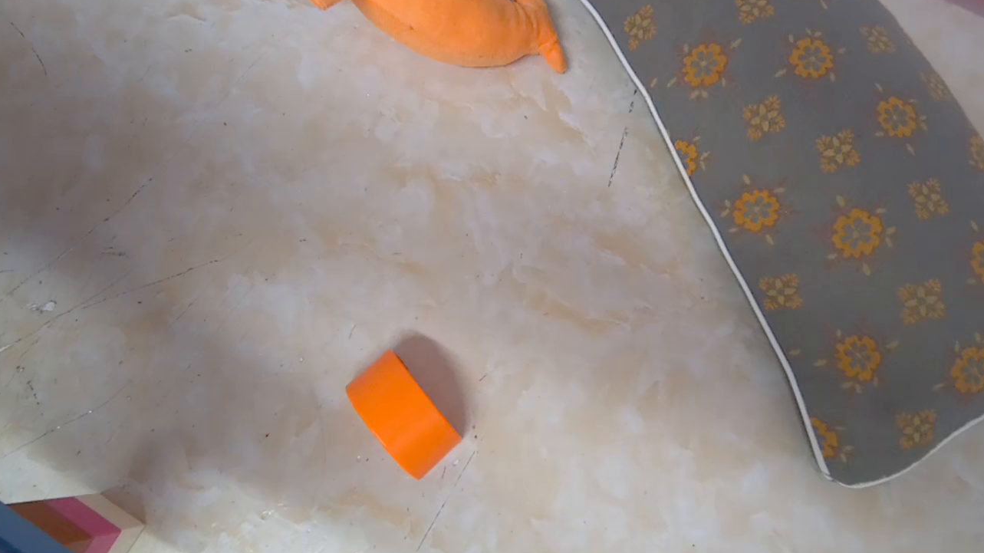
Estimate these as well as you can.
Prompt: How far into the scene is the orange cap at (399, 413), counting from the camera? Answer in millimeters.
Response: The camera is 262 mm from the orange cap at (399, 413).

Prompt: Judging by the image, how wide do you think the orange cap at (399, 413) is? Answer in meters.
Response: Roughly 0.031 m.

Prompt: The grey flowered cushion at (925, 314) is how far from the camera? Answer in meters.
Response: That's 0.269 m.

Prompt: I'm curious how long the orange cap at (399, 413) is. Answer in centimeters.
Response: Probably 6.0 cm.

